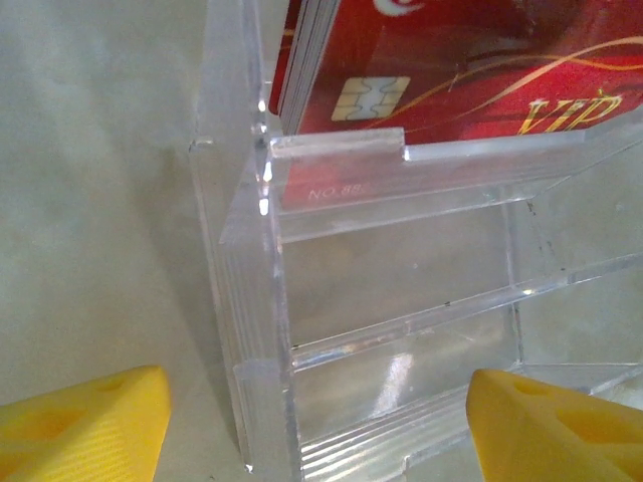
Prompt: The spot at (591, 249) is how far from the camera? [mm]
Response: 162

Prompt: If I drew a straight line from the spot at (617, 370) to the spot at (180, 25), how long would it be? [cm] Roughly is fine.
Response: 21

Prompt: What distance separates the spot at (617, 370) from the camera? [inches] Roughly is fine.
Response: 7

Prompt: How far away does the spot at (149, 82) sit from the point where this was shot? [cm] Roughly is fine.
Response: 10

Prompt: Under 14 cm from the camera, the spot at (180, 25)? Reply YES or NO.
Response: YES

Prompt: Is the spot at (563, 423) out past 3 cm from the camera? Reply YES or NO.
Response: YES

